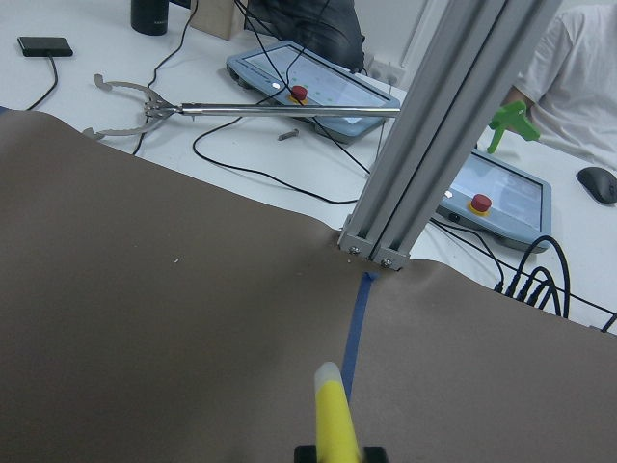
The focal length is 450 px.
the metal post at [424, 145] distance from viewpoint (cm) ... 35.3
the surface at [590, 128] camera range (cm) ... 123.3
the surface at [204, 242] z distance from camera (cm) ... 39.8
